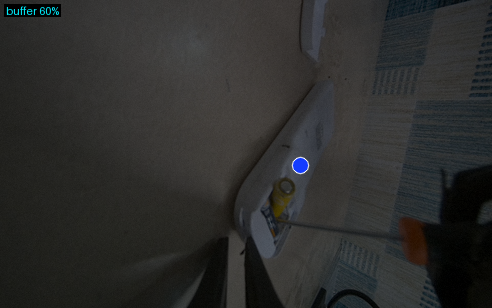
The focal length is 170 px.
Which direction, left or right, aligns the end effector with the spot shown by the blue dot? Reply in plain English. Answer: With the gripper as reference, the spot shown by the blue dot sits to the right.
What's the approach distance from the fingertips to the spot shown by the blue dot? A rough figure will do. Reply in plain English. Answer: Along the tool axis, the spot shown by the blue dot sits beyond the tool tip by 4cm.
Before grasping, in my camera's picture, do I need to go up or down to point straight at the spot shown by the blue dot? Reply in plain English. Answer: To aim directly at the spot shown by the blue dot, the end effector must shift, in its own camera frame, up.
